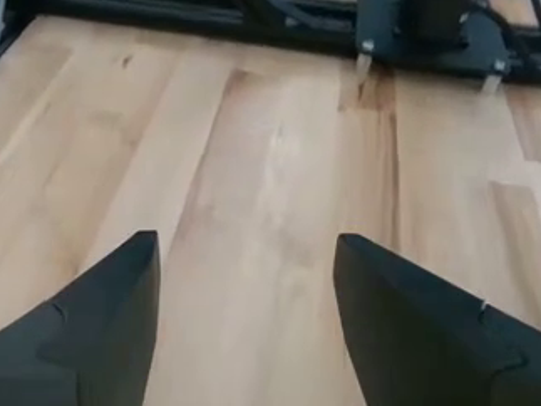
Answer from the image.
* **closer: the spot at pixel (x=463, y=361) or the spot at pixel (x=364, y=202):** The spot at pixel (x=463, y=361)
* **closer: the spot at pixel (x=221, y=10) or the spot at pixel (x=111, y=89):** The spot at pixel (x=111, y=89)
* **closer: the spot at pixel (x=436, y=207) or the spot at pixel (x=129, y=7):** The spot at pixel (x=436, y=207)
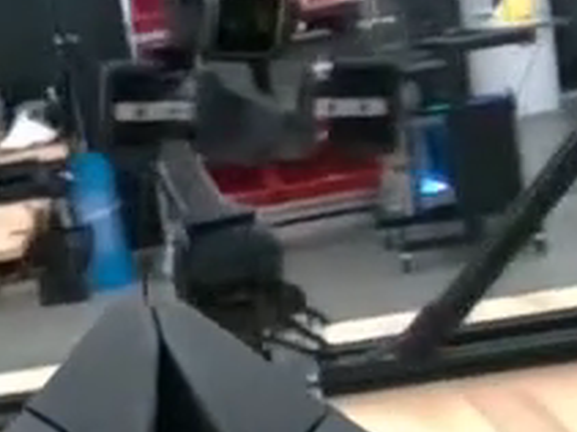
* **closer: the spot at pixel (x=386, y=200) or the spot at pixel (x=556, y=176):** The spot at pixel (x=556, y=176)
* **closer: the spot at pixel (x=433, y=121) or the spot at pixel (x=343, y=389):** The spot at pixel (x=343, y=389)
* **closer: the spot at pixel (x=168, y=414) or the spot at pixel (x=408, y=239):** The spot at pixel (x=168, y=414)
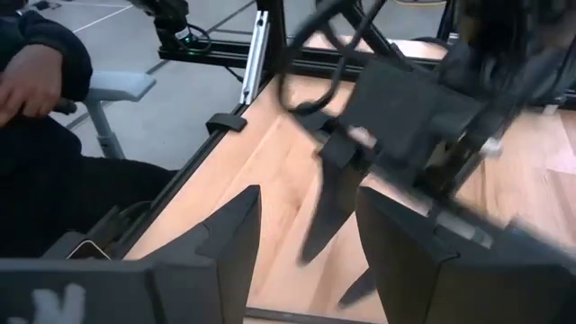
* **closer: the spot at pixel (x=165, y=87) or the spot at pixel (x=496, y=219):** The spot at pixel (x=496, y=219)
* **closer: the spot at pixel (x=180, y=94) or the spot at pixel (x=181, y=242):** The spot at pixel (x=181, y=242)
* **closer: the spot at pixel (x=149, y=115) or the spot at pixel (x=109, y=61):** The spot at pixel (x=149, y=115)
